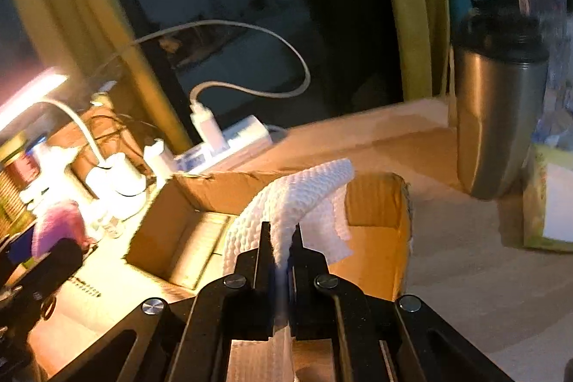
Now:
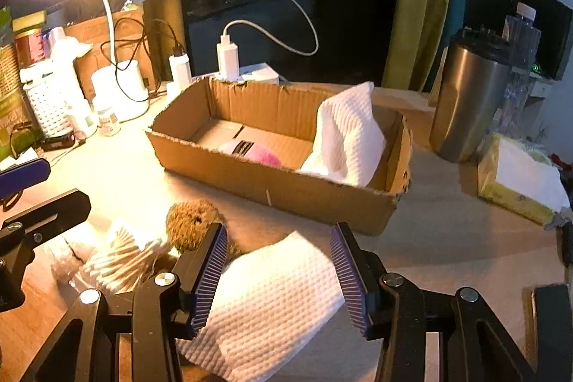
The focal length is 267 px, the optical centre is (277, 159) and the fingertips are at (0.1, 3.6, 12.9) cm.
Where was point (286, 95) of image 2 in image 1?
[256, 181]
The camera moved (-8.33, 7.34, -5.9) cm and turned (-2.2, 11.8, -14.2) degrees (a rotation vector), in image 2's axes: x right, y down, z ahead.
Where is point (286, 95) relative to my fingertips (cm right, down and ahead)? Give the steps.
In image 1: (256, 181)
Lens distortion: small
With the camera's turn undone = (256, 181) rotated by (2.2, -11.8, 14.2) degrees = (196, 158)
Parallax in x = 196 - 286 = -90 px
Pixels from centre = 196 - 277 = -81 px
Depth = (focal length * move right - pixels from centre * move ahead) / parallax = (267 * (-8.33) - (-81) * (-5.9)) / (-90) = (-2224.11 - 477.9) / (-90) = -2702.01 / (-90) = 30.0 cm
Right of the camera ≈ 0.9 cm
Down from the camera ≈ -7.3 cm
Offset = (right, down, depth) - fingertips = (0.9, -7.3, 30.0) - (0.1, 3.6, 12.9) = (0.8, -10.9, 17.1) cm
Would the fingertips close on that exact spot? no
